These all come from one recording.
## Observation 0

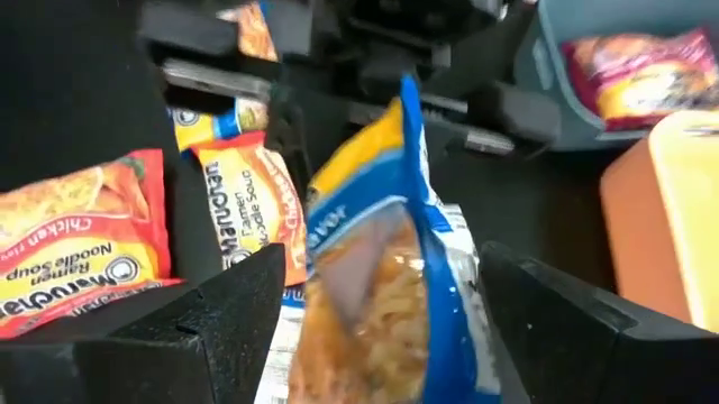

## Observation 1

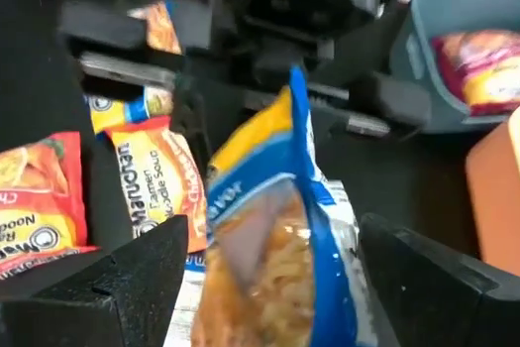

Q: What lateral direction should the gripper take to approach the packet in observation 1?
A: left
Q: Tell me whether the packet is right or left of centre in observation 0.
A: left
